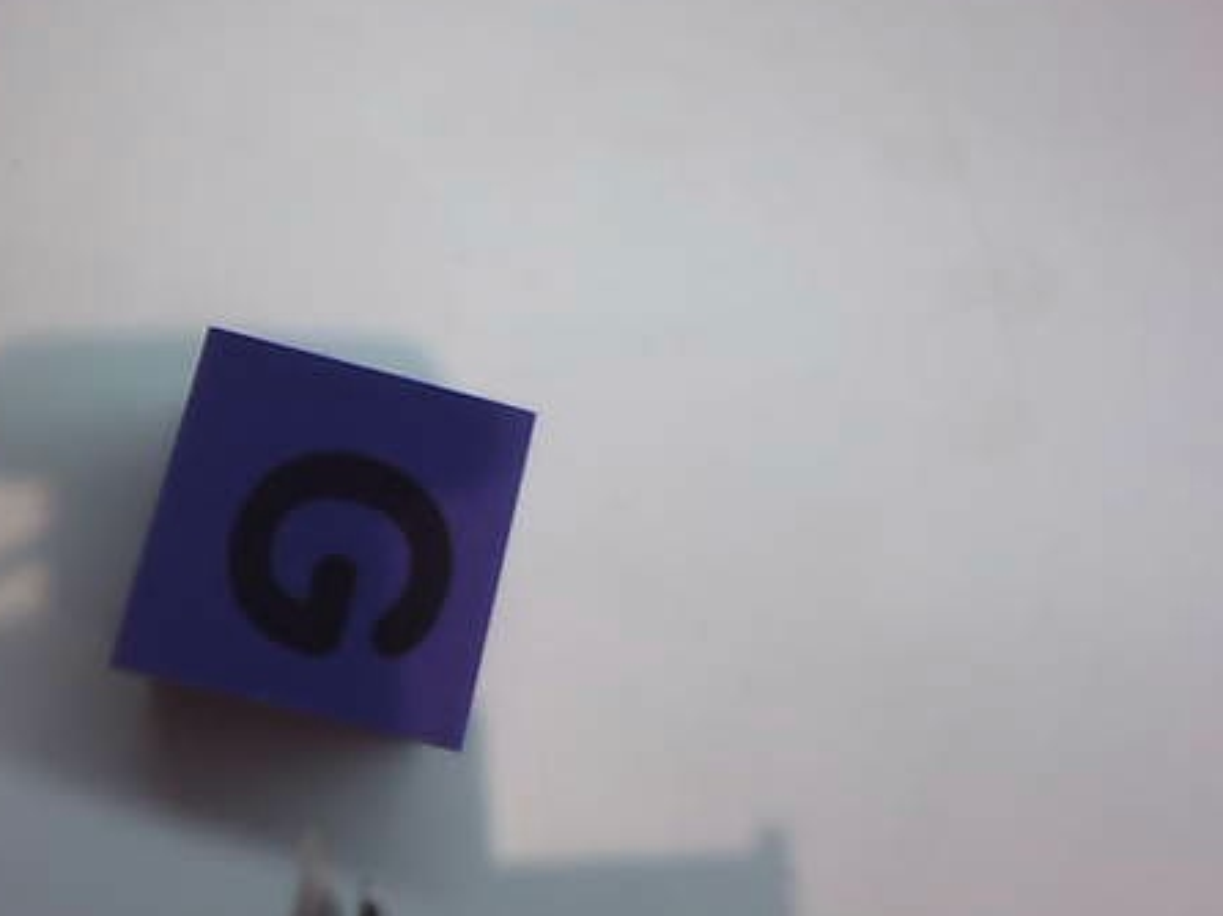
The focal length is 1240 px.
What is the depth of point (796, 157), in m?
0.257
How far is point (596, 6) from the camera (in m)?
0.257
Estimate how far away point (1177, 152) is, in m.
0.270
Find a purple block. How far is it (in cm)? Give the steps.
Location: (324, 547)
Endpoints: (160, 496), (498, 581)
Apparent span = sqrt((498 - 160)^2 + (581 - 496)^2) = 349 px
True span ≈ 5.0 cm
Distance from the camera = focal length * true span / apparent span = 1240 * 5.0 / 349 = 17.8 cm
